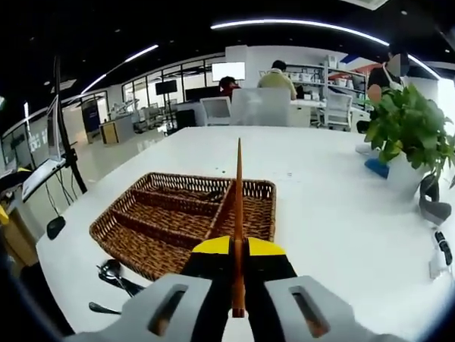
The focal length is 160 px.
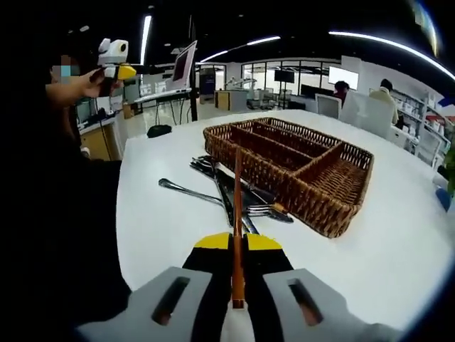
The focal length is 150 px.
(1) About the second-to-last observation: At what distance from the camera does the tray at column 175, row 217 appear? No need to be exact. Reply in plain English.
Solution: The tray at column 175, row 217 has a depth from the camera of 1 ft.
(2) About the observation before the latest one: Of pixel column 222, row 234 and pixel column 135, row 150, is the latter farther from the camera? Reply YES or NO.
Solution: YES.
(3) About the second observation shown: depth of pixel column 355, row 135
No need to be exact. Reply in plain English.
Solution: From the lens, pixel column 355, row 135 is about 2 ft away.
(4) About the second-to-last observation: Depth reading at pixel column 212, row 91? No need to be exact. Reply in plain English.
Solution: The estimated depth of pixel column 212, row 91 from the camera is 14 ft.
